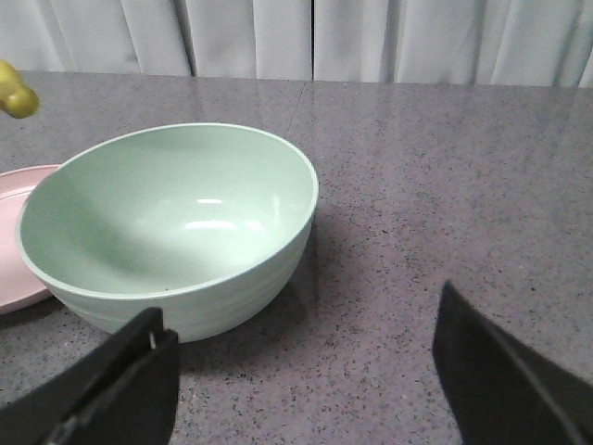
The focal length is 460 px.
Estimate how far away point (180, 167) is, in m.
0.401
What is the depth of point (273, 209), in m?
0.385
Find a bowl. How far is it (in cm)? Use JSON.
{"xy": [183, 218], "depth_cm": 40.4}
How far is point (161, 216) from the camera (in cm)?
39.9
